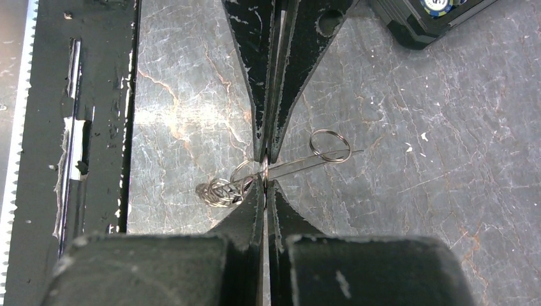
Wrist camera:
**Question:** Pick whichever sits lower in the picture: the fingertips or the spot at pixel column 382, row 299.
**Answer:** The spot at pixel column 382, row 299 is lower in the picture.

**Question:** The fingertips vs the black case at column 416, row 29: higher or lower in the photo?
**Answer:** The fingertips are lower in the photo.

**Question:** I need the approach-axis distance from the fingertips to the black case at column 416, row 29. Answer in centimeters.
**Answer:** The black case at column 416, row 29 is 21.3 cm ahead.

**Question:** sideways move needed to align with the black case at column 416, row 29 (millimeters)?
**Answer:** Looks like 162 mm to the right.

